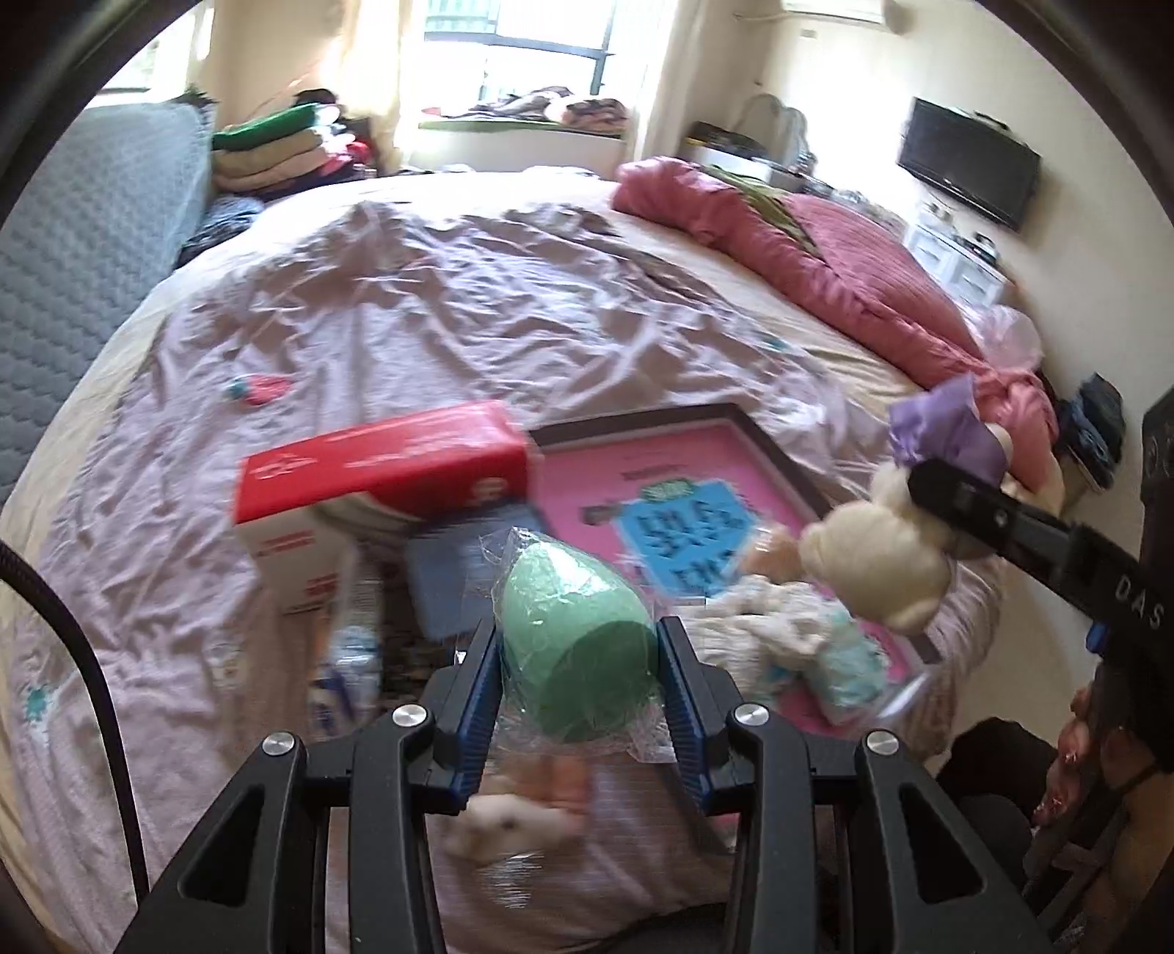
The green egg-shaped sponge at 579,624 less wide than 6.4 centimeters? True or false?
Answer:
True
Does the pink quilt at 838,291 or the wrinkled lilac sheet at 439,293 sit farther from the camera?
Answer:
pink quilt
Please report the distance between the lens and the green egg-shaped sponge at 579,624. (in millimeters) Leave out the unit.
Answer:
100
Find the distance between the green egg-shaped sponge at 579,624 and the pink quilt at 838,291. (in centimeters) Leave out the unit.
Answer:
92.9
